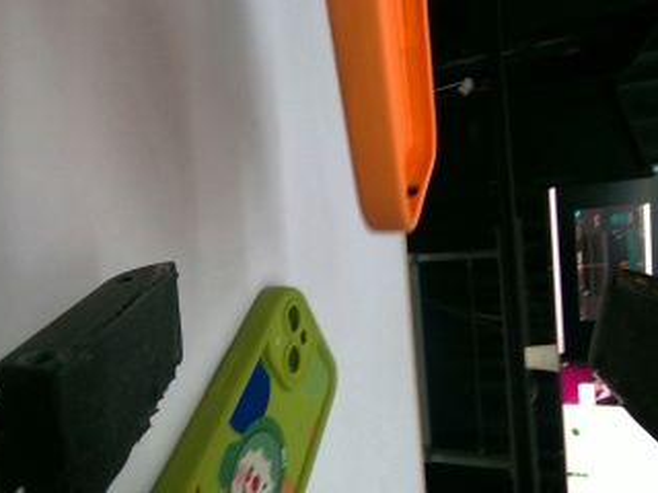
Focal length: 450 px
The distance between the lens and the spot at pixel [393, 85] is 9.1 centimeters.
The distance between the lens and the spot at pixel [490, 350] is 168.9 centimeters.
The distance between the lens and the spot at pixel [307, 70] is 26.2 centimeters.
